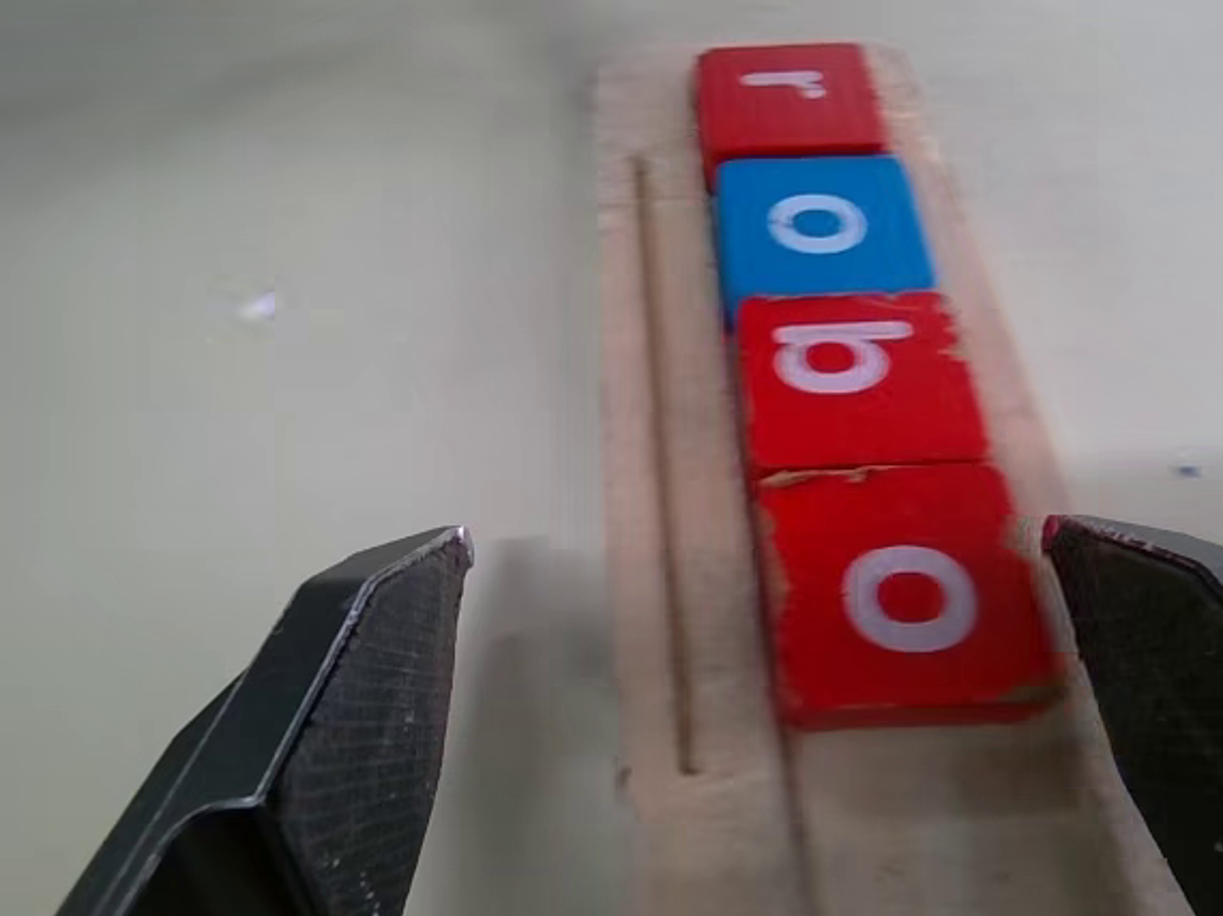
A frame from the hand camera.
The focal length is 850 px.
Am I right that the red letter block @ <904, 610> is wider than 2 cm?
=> Yes.
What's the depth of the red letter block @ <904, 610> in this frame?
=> 9.6 cm or so.
